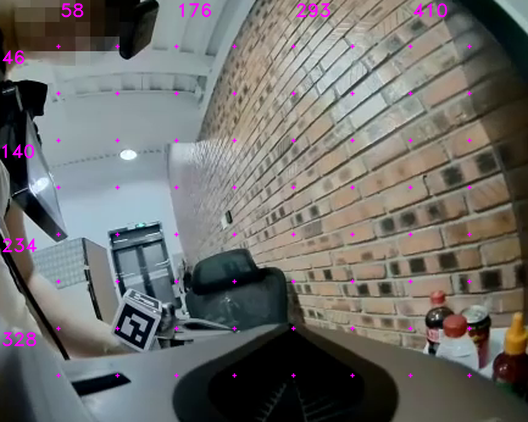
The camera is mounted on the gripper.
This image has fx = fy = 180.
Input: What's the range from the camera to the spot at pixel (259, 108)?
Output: 84.7 cm
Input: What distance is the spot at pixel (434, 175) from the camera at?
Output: 29.4 cm
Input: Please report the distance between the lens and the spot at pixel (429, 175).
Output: 30.4 cm
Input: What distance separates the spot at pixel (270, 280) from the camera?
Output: 78.2 cm
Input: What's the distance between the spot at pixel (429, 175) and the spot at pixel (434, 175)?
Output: 1.1 cm
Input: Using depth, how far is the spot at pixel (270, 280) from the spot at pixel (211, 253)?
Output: 146.9 cm
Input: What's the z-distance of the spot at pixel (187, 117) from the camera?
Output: 167.3 cm
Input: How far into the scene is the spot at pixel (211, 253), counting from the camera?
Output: 209.4 cm
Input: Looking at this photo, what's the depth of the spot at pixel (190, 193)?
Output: 262.9 cm
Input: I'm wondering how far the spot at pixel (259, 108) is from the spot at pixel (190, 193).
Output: 206.8 cm
